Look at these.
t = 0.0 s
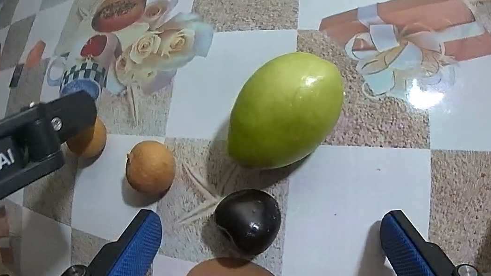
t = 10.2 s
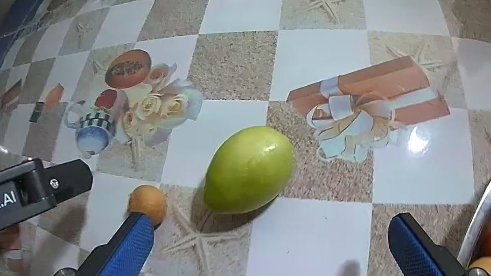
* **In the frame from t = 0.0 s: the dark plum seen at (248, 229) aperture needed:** 25 mm
